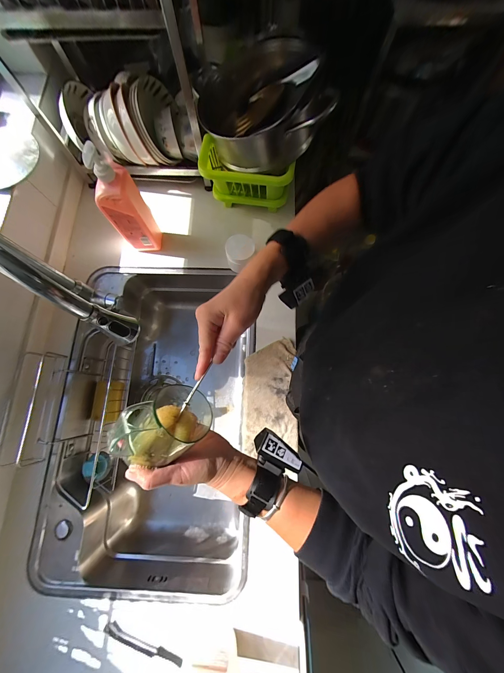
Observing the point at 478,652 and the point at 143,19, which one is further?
the point at 143,19

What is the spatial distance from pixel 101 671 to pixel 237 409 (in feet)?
2.01

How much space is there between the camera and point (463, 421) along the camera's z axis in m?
0.18

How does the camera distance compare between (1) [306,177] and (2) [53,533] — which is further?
(1) [306,177]

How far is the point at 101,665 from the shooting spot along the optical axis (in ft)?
1.65

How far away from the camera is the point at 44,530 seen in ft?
1.89

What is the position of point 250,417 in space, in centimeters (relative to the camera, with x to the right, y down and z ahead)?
(-0.4, 20.7, 61.6)

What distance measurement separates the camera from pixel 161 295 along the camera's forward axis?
0.84m

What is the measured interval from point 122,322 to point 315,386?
1.153 feet

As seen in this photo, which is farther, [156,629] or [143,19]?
[156,629]

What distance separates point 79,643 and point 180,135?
1.22m

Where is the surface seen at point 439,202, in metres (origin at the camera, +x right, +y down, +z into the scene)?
(0.163, -0.116, 0.208)

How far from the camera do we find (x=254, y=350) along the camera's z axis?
25.78 inches

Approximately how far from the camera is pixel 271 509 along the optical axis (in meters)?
0.30

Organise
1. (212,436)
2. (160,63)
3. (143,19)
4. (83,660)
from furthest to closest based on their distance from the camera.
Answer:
(160,63), (83,660), (143,19), (212,436)

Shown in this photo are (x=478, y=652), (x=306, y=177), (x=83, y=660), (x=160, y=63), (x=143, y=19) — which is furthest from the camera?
(x=306, y=177)

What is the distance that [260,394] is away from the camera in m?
0.63

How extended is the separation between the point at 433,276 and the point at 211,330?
225 mm

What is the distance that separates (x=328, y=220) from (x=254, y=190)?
45.6 cm

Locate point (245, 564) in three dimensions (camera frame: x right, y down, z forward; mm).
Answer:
(-15, 519, 546)

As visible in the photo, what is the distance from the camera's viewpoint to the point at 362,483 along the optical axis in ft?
0.77

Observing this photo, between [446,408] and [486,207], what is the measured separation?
0.500ft

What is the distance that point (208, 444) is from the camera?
331mm
